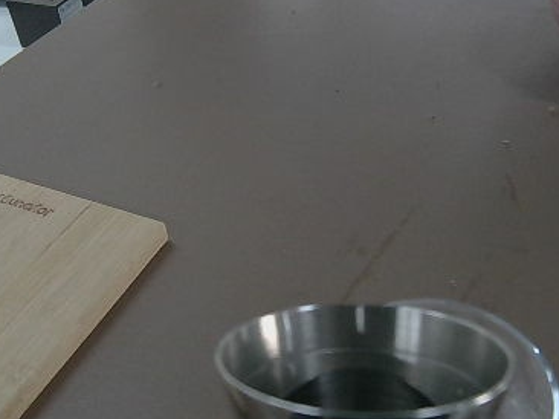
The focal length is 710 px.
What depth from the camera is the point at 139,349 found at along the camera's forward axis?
44.6 cm

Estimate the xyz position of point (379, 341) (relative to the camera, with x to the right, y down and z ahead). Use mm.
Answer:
(26, 34, 181)

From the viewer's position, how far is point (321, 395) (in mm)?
173

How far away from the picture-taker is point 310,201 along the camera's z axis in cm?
53.9

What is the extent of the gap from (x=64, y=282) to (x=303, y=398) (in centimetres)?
33.5

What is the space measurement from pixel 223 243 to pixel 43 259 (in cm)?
12.4

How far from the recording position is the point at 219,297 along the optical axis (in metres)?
0.473

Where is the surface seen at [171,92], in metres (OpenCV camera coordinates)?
(-0.101, -0.110, 0.671)

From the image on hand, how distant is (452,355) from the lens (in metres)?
0.176

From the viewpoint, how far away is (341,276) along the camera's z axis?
0.480m

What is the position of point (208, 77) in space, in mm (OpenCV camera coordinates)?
(-68, -127, 688)

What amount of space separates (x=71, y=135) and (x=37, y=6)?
38.4cm

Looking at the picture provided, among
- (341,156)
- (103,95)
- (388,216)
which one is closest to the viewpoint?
(388,216)

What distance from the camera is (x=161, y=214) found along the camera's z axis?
1.778ft

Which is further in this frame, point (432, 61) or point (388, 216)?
point (432, 61)

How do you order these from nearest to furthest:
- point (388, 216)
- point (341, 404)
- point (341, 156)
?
point (341, 404) < point (388, 216) < point (341, 156)

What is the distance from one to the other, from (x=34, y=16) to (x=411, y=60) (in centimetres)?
52.8

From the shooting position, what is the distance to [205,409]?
1.345ft

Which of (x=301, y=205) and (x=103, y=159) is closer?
(x=301, y=205)

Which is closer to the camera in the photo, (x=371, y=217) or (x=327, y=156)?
(x=371, y=217)

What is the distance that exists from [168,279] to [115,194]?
0.355ft

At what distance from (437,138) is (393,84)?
0.301 feet

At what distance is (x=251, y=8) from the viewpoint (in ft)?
2.598
